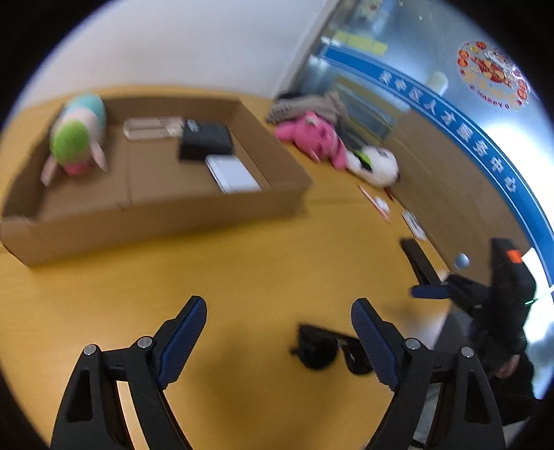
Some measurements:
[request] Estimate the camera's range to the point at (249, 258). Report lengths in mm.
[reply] It's about 277 millimetres away.
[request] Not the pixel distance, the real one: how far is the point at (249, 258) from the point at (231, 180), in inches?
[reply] Best guess: 5.0 inches.
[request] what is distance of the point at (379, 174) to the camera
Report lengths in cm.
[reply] The point at (379, 174) sits about 59.1 centimetres away.
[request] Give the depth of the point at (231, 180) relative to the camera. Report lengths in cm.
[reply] The point at (231, 180) sits about 31.4 centimetres away.
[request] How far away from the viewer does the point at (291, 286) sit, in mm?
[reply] Around 276 millimetres.
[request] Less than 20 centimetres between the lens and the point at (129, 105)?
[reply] no
